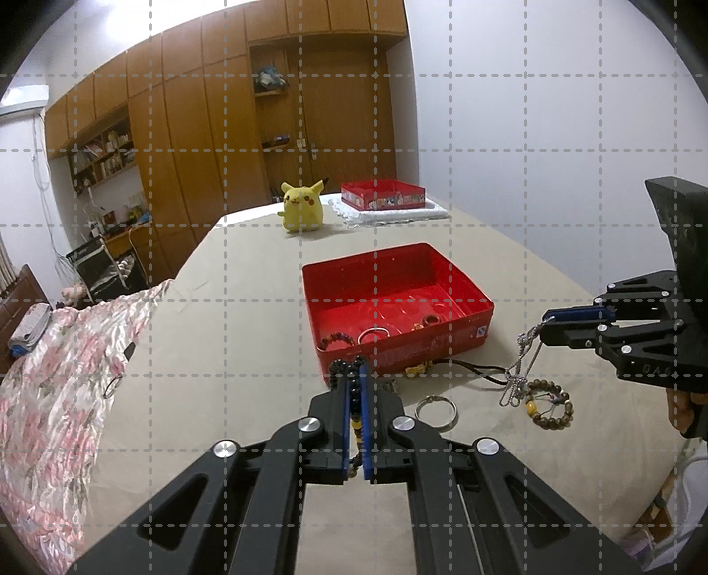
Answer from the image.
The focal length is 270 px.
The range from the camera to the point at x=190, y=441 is 26.8 cm.
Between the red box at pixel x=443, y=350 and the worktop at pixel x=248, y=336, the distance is 31.0 cm.
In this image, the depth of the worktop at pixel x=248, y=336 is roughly 43.3 cm.
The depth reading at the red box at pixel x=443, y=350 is 34.9 cm.
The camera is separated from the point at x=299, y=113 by 217.9 cm.
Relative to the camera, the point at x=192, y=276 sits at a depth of 64.9 cm.
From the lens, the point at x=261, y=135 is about 190.1 cm away.
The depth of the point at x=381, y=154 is 262.5 cm.
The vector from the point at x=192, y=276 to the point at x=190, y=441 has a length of 51.0 cm.
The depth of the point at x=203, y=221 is 199.9 cm.
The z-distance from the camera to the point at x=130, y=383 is 34.3 cm.
